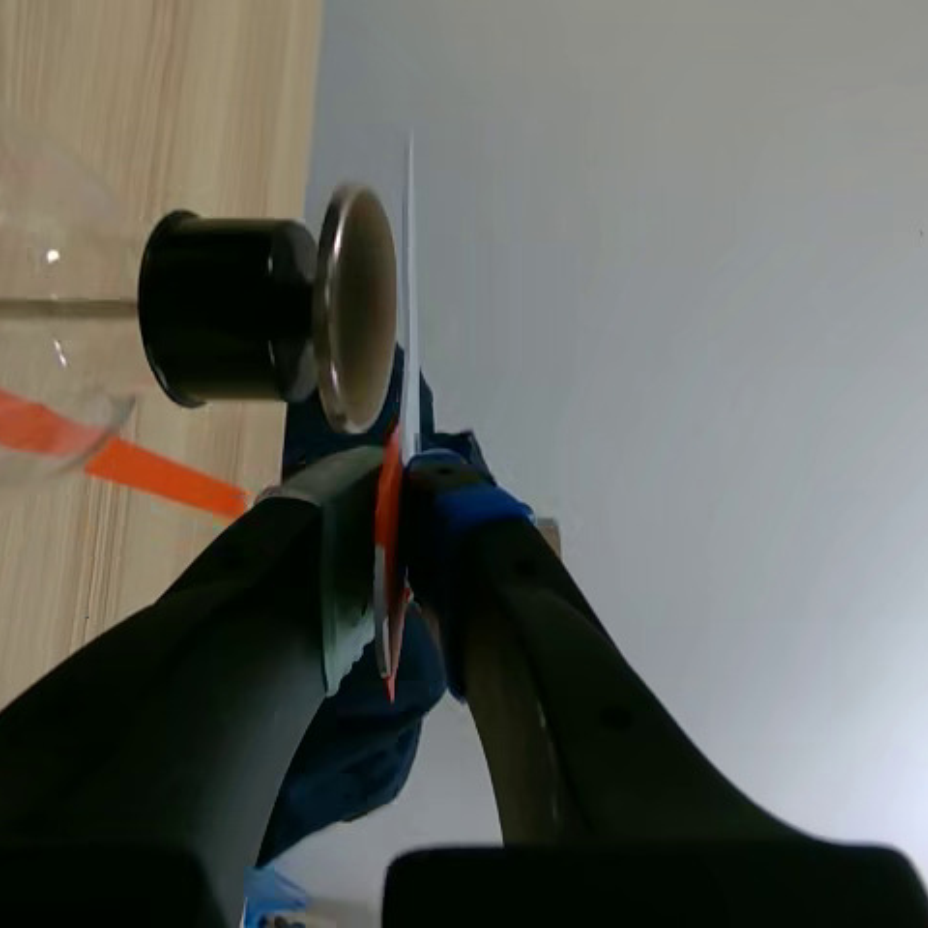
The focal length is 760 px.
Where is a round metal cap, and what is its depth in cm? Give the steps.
Pixel: (354, 279)
Endpoints: (353, 186), (353, 432)
Apparent size = 432 - 186 = 246 px
Actual size ≈ 4.6 cm
Distance from the camera = focal length · actual size / apparent size = 760 · 4.6 / 246 = 14.2 cm
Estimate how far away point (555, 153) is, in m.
0.873
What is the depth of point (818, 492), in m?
1.052
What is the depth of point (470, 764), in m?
1.457
